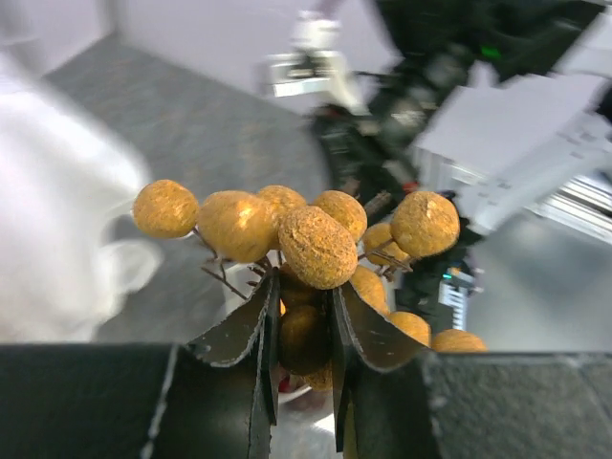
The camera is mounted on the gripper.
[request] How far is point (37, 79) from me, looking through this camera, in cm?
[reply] 68.9 cm
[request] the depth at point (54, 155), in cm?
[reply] 21.6 cm
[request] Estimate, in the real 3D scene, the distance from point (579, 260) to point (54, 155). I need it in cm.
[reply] 91.5 cm
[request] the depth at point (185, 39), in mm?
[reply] 792 mm
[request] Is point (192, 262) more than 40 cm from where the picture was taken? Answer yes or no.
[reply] yes
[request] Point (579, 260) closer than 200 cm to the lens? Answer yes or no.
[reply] yes
